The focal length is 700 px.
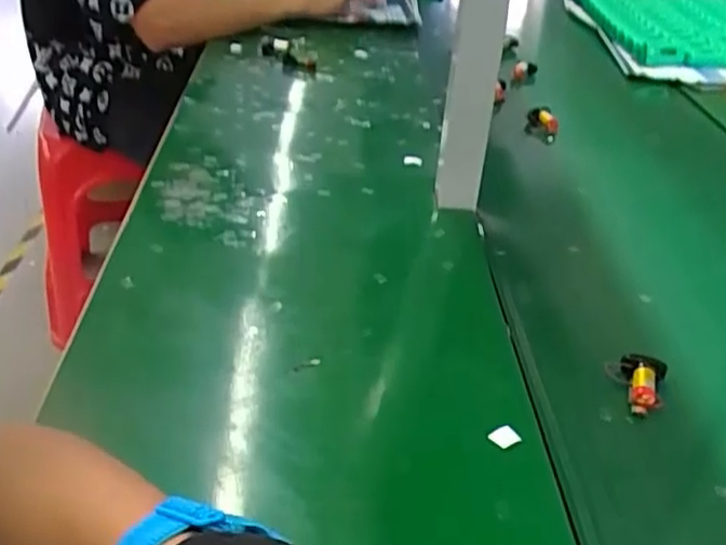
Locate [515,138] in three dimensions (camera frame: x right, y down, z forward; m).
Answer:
(0.208, -0.182, 0.965)

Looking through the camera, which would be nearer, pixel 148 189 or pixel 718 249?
pixel 148 189

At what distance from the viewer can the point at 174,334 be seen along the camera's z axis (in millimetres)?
540

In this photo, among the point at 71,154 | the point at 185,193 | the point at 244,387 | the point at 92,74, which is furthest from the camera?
the point at 71,154

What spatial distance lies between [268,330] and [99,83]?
82.7cm

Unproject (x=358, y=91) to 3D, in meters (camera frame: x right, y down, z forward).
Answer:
(-0.007, -0.245, 0.955)

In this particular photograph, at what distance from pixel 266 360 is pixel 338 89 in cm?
54.9

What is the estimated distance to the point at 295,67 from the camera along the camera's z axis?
1.02m

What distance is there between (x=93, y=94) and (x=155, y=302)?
75.3cm

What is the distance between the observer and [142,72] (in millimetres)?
1157

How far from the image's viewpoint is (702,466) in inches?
19.38

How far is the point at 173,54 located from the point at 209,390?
0.83 meters

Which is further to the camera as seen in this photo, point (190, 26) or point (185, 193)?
point (190, 26)

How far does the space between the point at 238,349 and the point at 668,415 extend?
0.32 meters

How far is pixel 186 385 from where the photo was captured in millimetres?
515

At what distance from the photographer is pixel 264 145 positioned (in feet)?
2.69

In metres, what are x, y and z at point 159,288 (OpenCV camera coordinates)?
(-0.166, 0.013, 0.574)

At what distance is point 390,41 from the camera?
112.6cm

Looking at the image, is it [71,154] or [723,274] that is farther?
[71,154]

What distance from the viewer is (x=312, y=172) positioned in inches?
30.76

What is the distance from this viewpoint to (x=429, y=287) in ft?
2.12

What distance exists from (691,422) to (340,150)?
482mm

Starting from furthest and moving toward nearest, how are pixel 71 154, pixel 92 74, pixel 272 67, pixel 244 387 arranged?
pixel 71 154 > pixel 92 74 > pixel 272 67 > pixel 244 387
